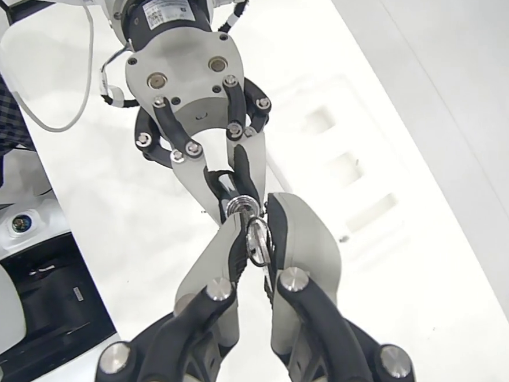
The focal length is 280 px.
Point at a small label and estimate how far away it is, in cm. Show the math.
Location: (166, 11)
Edges: (145, 15), (189, 6)
Size in pixels = √((189 − 145)² + (15 − 6)²) = 45 px
Physical size ≈ 3.0 cm
Distance from the camera = focal length × physical size / size in pixels = 280 × 3.0 / 45 = 18.7 cm
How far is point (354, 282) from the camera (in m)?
0.466
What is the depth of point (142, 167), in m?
0.462
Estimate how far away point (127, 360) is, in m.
0.067
